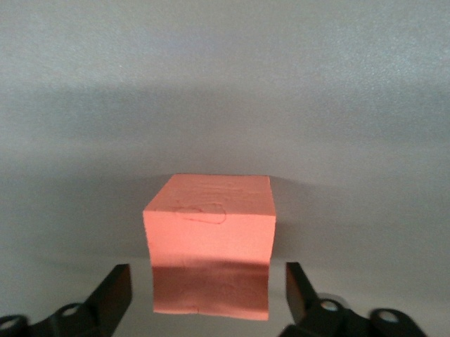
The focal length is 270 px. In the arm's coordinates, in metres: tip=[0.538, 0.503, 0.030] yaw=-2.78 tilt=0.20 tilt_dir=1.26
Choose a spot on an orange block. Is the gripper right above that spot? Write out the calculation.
Orange block: pixel (209, 224)
Where the gripper would land: (208, 268)
Offset right in the picture ~ 0.006 m
Offset up in the picture ~ 0.042 m
Picture right, in the arm's axes = (cos(yaw), sin(yaw)) = (cos(-2.78), sin(-2.78)) = (-0.935, -0.354)
Picture up, in the arm's axes = (-sin(yaw), cos(yaw)) = (0.354, -0.935)
Move = offset right * picture right + offset up * picture up = 0.006 * (-0.935, -0.354) + 0.042 * (0.354, -0.935) = (0.009, -0.041) m
Goal = tip + move = (0.538, 0.503) + (0.009, -0.041) = (0.547, 0.462) m
Length of the move = sqrt(0.009**2 + (-0.041)**2) = 0.042 m
Lined up (within 0.02 m)? 0.042 >= 0.02, so no
